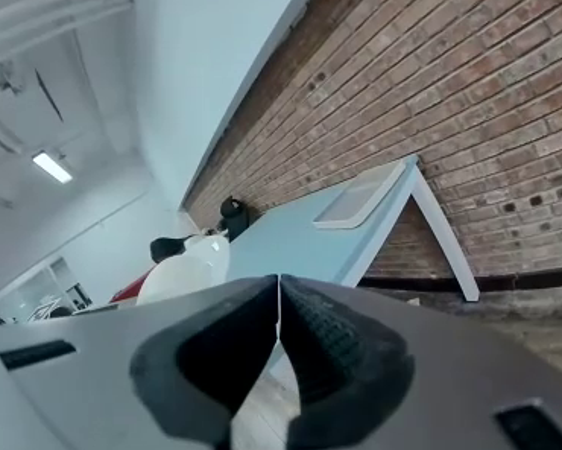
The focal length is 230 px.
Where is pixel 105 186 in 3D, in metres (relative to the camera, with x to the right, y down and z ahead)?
(-3.175, -0.539, 3.542)

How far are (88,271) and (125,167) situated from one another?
1946mm

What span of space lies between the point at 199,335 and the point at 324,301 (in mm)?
48

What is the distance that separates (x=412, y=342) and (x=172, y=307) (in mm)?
81

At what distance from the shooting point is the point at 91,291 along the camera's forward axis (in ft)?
10.991

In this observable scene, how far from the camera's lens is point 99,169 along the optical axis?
3.514 metres

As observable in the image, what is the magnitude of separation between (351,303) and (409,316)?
2.2 cm

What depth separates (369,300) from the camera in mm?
93

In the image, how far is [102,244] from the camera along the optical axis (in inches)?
136.07

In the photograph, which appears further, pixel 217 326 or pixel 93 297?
pixel 93 297

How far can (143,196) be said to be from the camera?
150.64 inches

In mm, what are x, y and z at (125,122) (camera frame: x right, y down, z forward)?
(-2417, -1443, 2862)

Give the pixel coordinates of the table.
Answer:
[313,250]

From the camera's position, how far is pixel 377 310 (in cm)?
8.3

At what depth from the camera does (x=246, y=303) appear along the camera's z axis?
9.6 centimetres

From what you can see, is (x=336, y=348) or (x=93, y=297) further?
(x=93, y=297)

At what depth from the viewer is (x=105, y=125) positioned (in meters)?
2.656
